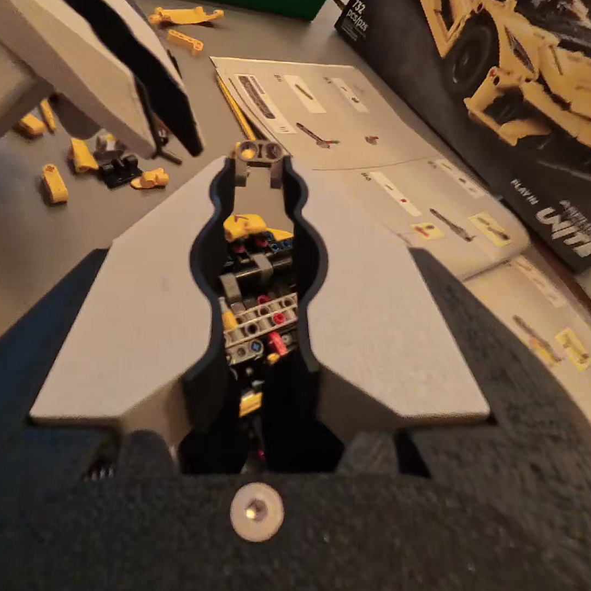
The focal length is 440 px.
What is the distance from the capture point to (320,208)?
10.6 centimetres

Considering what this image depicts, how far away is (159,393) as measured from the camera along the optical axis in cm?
6.9

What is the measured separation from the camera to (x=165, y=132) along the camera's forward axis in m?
0.280

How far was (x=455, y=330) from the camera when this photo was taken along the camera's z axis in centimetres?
8.1

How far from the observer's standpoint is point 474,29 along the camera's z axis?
1.311 ft

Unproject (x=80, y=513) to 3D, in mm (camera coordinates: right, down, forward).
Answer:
(-25, 24, 54)

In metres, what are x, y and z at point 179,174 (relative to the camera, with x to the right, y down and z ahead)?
(-0.078, -0.082, 0.277)

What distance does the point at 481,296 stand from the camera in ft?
1.116

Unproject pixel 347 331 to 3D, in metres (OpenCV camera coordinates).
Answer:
(0.008, 0.005, 0.080)

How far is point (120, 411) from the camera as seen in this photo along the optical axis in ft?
0.219

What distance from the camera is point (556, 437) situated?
2.69 inches

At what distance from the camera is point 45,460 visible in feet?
0.202

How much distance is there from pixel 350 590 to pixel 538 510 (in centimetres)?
2.6
